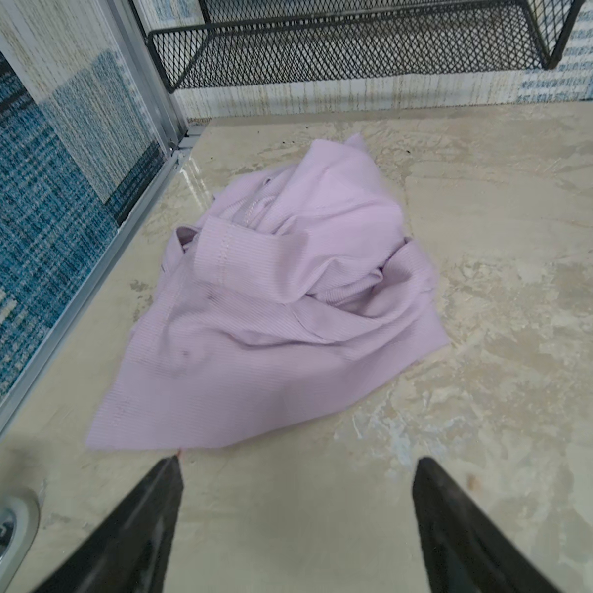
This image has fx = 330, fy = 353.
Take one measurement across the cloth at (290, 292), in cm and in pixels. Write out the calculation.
Physical size ≈ 23.0 cm
Edge pixels: (112, 386), (406, 232)
Size in the image = √((406 - 112)² + (386 - 232)²) = 332 px
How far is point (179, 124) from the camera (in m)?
0.47
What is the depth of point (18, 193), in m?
0.30
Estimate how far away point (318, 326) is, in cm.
20.3
